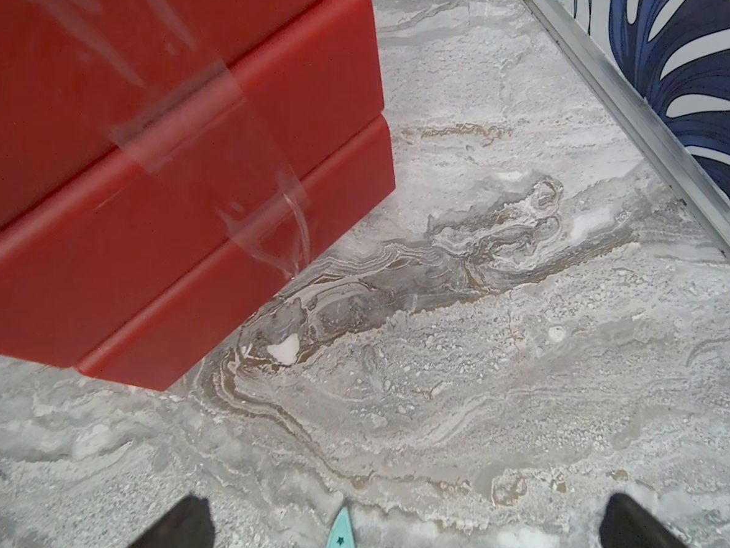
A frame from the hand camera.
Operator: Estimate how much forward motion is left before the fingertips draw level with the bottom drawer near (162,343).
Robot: It's 13.1 centimeters.
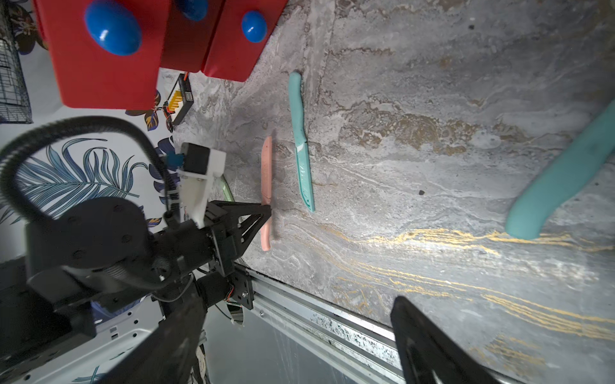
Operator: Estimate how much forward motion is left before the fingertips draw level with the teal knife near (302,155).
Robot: It's 21.3 centimeters.
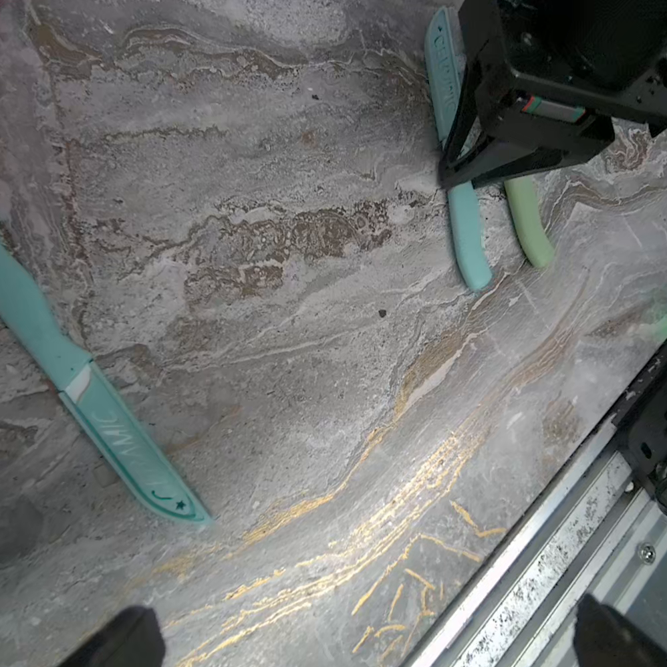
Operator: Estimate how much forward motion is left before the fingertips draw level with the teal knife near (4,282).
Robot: It's 12.6 centimeters.
